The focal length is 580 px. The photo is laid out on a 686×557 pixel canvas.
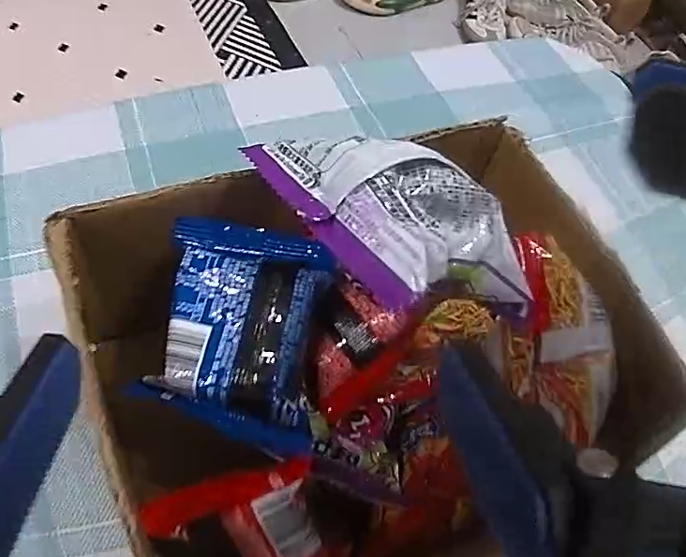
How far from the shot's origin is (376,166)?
0.18 metres

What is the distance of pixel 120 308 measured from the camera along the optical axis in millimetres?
243

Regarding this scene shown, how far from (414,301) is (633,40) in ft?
4.59

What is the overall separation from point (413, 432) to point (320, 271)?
0.07 meters

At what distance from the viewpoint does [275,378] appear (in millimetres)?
188

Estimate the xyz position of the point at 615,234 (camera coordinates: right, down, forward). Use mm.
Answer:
(191, -24, 373)

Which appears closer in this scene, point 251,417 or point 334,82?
point 251,417

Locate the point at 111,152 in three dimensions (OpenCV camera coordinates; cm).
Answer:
(-14.2, -7.6, 33.0)

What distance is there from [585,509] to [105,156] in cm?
32.9

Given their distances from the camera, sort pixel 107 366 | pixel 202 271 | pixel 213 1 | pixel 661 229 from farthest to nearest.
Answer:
pixel 213 1
pixel 661 229
pixel 107 366
pixel 202 271

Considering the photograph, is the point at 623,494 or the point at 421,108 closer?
the point at 623,494

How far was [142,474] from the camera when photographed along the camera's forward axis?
24.0cm

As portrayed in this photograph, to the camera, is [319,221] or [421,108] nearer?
[319,221]

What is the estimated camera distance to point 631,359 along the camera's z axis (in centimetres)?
21.5

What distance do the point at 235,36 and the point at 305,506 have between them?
1.04 meters

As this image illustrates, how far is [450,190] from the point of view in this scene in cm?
18.1

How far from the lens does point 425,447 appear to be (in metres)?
0.21

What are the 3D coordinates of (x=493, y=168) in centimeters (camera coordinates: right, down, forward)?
(6.9, -4.8, 25.6)

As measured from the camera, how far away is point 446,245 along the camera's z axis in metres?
0.17

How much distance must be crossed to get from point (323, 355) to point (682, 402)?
0.470 feet

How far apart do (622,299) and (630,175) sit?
0.24 m

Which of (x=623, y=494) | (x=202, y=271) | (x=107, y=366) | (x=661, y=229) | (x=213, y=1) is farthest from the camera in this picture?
(x=213, y=1)

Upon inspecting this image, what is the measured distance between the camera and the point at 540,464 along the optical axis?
0.08 meters
